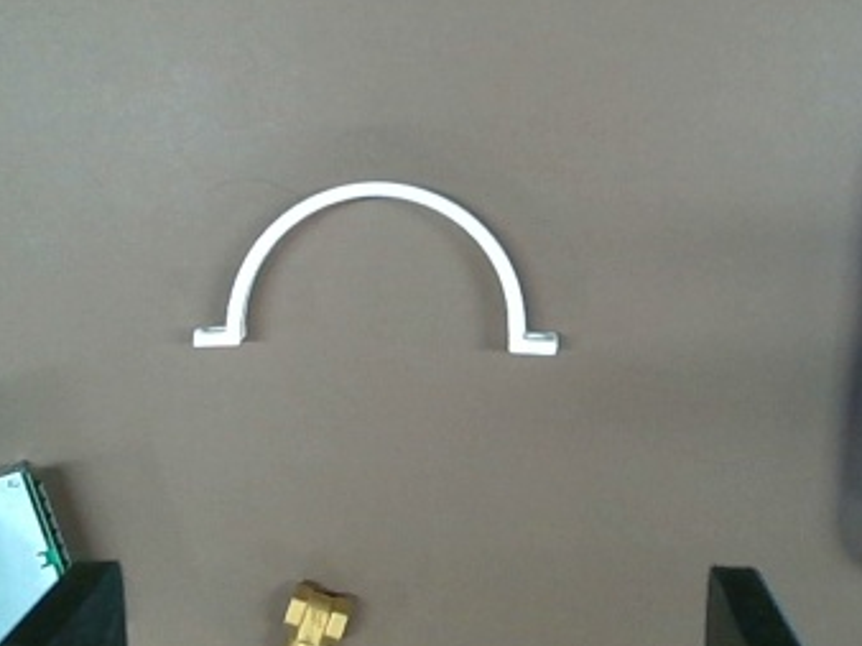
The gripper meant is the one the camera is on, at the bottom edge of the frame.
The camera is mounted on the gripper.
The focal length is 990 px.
Relative to my fingertips, how far to the side is the white curved clip in m?

Right 0.035 metres.

